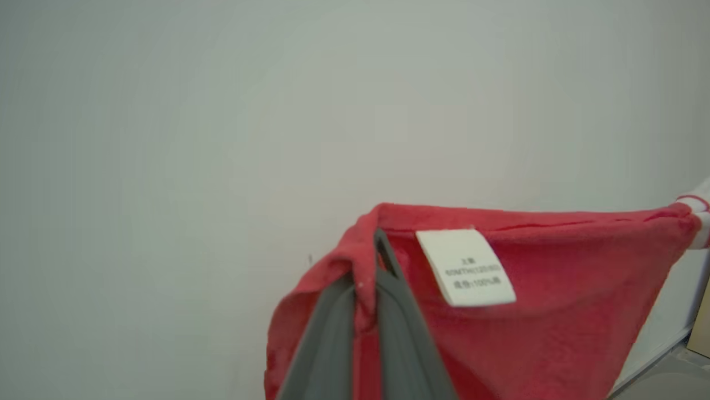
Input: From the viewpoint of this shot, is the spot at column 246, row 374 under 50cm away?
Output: yes
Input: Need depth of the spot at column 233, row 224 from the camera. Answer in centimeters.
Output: 26.8cm
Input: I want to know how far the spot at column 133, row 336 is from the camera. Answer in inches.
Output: 9.3in
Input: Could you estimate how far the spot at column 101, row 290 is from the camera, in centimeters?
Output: 22.3cm
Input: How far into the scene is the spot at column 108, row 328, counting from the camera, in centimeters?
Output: 23.1cm
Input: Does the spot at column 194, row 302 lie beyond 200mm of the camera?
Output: yes
